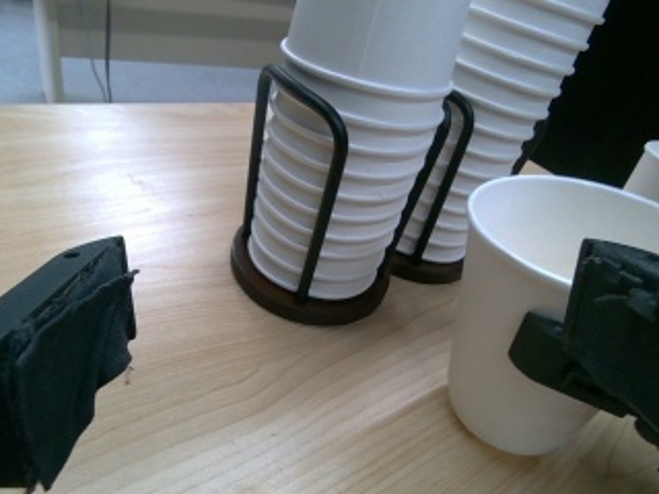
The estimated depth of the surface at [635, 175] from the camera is 35.7 cm.
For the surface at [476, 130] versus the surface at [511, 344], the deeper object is the surface at [476, 130].
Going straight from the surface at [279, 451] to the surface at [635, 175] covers 33.6 cm.
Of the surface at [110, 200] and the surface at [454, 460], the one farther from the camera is the surface at [110, 200].
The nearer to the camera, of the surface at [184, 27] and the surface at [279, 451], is the surface at [279, 451].
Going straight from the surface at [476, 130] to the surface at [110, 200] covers 25.0 cm.
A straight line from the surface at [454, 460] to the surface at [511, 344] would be 8.0 cm long.
